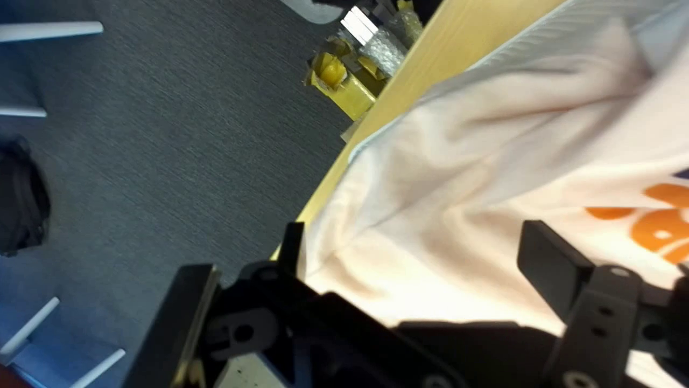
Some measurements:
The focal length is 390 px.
<question>In three-dimensional space, how far apart are the spot at (341, 117) and the spot at (28, 325) in centimetres?</question>
<answer>about 181 cm</answer>
<question>Distance of the spot at (257, 26) relative to the spot at (86, 340) in centimetres?</question>
<answer>about 167 cm</answer>
<question>Nearer to camera: the spot at (28, 325), or the spot at (298, 154)?</question>
<answer>the spot at (298, 154)</answer>
<question>How far back from the lens is the spot at (257, 26) in centimetres?</question>
<answer>about 113 cm</answer>
<question>Estimate the real-world distance between the spot at (246, 248) and the spot at (298, 154). (Unit: centimetres)</question>
<answer>about 43 cm</answer>
